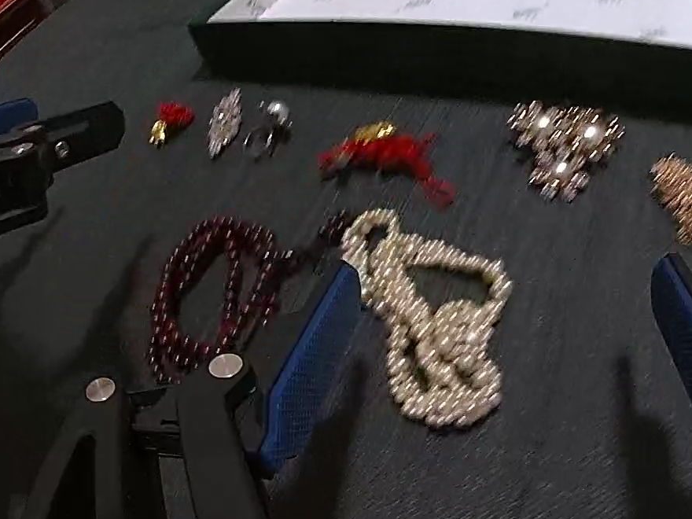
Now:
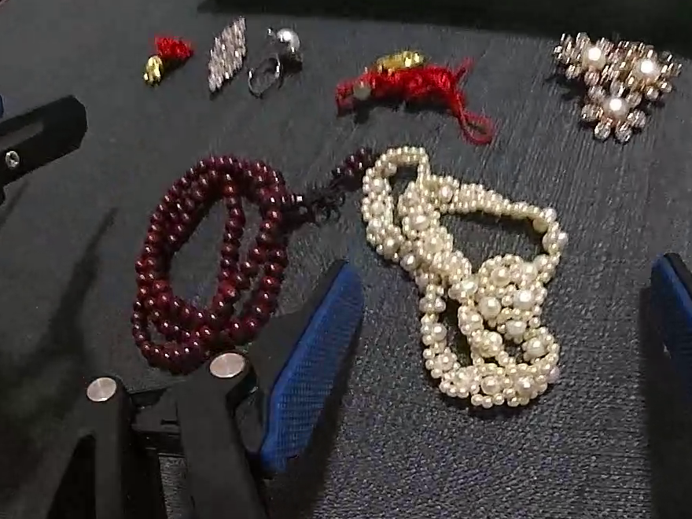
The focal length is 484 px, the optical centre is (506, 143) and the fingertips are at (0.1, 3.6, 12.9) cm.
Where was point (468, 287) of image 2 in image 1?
[426, 327]
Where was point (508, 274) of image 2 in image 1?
[460, 317]
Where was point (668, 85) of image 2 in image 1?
[612, 146]
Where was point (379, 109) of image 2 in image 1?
[356, 177]
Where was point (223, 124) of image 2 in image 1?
[222, 189]
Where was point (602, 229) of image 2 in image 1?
[545, 278]
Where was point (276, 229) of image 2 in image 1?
[270, 279]
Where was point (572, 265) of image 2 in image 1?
[516, 309]
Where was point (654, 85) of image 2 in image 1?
[597, 148]
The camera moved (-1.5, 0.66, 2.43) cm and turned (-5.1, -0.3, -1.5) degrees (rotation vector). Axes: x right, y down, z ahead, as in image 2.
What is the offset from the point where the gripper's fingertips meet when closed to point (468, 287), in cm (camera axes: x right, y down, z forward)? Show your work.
In image 1: (426, 327)
Lens distortion: too large to triangulate
Depth by eye ≈ 11.2 cm
Right of the camera = (x - centre x) * depth / focal length = (468 - 506) * 11.2 / 484 = -0.9 cm
Down from the camera = (y - centre y) * depth / focal length = (287 - 143) * 11.2 / 484 = 3.3 cm
Offset = (right, down, depth) - fingertips = (-0.9, 3.3, 11.2) - (0.1, 3.6, 12.9) = (-1.0, -0.3, -1.7) cm
Would the fingertips close on that exact spot? yes
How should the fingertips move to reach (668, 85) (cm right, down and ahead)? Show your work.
In image 1: (612, 146)
Lens distortion: too large to triangulate
Depth by eye ≈ 16.3 cm
Right of the camera ≈ 5.7 cm
Down from the camera ≈ -2.1 cm
Offset = (right, down, depth) - fingertips = (5.7, -2.1, 16.3) - (0.1, 3.6, 12.9) = (5.6, -5.7, 3.4) cm
Would the fingertips close on that exact spot? no
